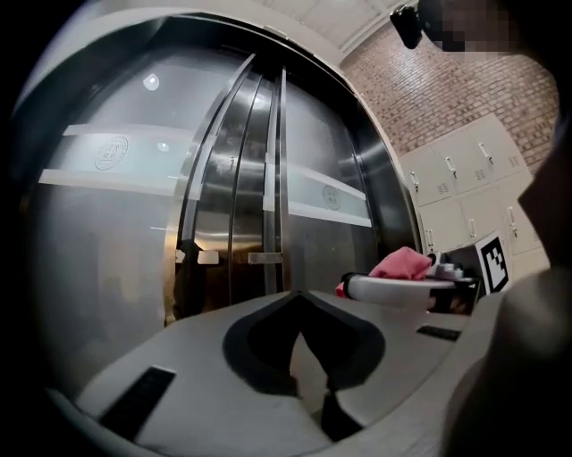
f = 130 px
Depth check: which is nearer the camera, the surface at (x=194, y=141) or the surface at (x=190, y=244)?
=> The surface at (x=190, y=244)
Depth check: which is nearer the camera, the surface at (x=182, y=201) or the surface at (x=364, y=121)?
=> The surface at (x=182, y=201)
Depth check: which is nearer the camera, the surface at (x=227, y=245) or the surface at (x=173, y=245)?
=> The surface at (x=173, y=245)
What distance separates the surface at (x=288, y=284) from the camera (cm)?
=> 30.4 centimetres
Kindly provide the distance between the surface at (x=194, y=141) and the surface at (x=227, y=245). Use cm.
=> 27.3 centimetres
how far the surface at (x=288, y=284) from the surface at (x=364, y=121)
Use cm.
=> 137.7 centimetres
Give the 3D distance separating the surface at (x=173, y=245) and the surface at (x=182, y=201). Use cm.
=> 8.7 centimetres
